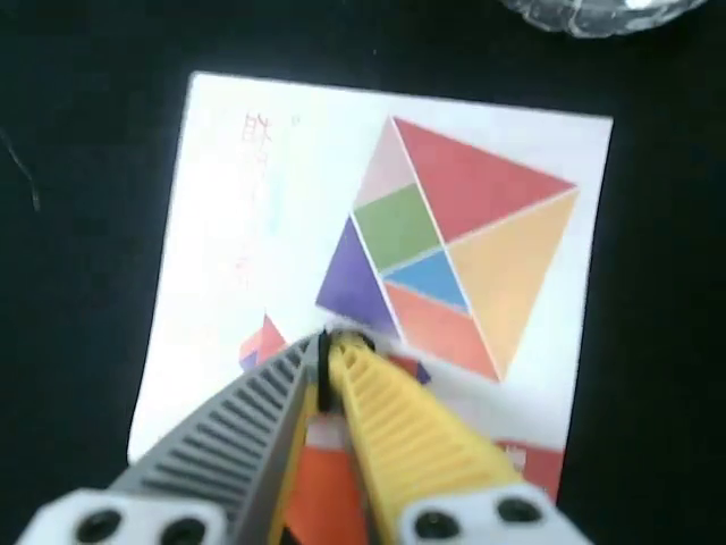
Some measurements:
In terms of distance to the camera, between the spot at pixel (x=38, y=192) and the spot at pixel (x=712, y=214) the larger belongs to the spot at pixel (x=38, y=192).
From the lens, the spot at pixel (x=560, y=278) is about 0.140 metres away.
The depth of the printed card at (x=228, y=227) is 0.154 metres.
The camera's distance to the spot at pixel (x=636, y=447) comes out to 0.138 metres.
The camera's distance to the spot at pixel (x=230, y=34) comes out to 0.150 metres.
